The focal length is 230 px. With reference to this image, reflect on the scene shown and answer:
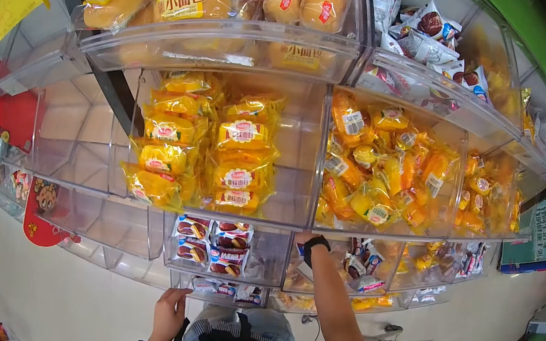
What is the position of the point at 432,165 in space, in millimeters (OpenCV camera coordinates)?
(321, -15, 370)

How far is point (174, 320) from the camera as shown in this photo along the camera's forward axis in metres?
0.319

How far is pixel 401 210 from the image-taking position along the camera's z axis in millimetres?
388

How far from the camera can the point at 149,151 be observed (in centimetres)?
29.3

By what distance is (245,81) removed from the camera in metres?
0.404

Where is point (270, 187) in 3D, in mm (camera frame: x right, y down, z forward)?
(-4, 28, 376)

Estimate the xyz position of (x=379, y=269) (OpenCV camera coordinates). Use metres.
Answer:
(0.339, 0.303, 0.597)

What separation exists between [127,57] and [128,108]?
0.428 ft

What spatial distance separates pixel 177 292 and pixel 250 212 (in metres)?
0.221

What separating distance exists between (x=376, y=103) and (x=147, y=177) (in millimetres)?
459

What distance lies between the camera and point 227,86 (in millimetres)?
402

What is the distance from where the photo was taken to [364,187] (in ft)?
1.170

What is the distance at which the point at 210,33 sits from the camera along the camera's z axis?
171 millimetres

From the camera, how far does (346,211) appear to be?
1.293 feet

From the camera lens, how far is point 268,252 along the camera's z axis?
75.0cm
